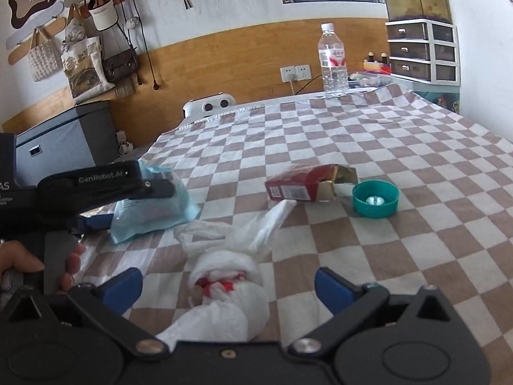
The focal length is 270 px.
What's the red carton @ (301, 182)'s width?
35 mm

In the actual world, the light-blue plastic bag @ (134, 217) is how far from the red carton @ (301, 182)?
189 mm

